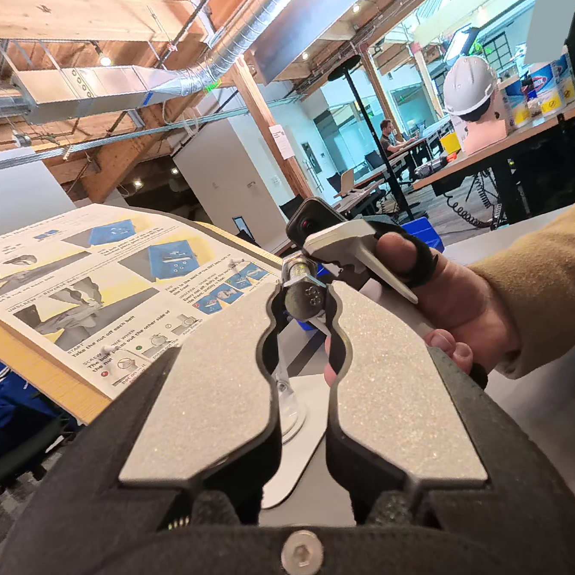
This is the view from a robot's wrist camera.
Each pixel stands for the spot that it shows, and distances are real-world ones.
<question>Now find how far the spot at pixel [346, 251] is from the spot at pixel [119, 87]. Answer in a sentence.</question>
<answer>The distance of the spot at pixel [119, 87] from the spot at pixel [346, 251] is about 4.220 meters.</answer>
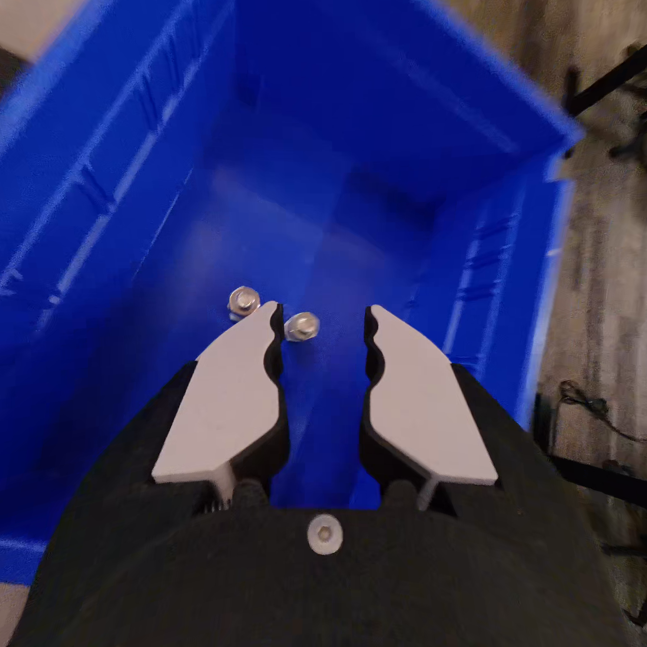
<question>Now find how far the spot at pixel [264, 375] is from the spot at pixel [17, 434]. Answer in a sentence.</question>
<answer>The distance of the spot at pixel [17, 434] from the spot at pixel [264, 375] is about 0.130 meters.</answer>
